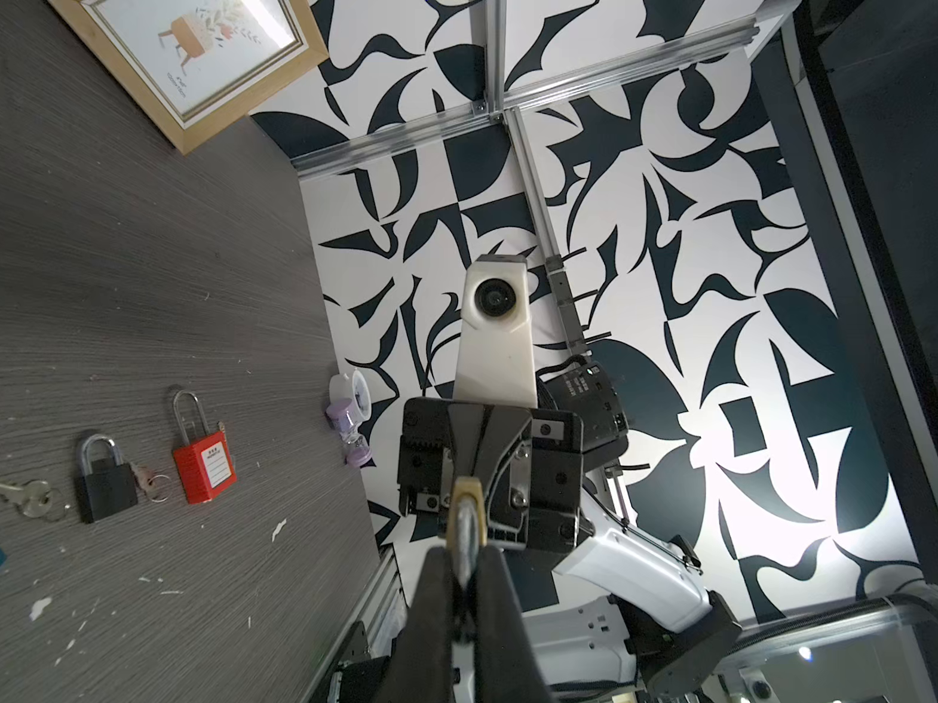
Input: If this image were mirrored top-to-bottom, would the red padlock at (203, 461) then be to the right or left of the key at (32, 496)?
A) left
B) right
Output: B) right
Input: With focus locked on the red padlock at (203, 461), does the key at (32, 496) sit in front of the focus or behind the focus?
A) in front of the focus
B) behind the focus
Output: A) in front of the focus
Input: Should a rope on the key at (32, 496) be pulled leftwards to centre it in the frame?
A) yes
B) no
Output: B) no
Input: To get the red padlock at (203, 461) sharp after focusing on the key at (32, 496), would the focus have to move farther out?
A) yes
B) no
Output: A) yes
